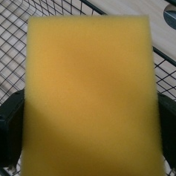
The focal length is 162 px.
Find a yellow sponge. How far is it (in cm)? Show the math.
Position in the image: (88, 94)
Endpoints: (25, 95), (157, 95)
Span in the image = 157 - 25 = 132 px
Actual span ~ 6.8 cm
Distance from the camera = focal length * actual span / span in the image = 162 * 6.8 / 132 = 8.3 cm
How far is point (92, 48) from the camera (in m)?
0.087
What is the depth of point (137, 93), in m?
0.083
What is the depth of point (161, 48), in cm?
21.6
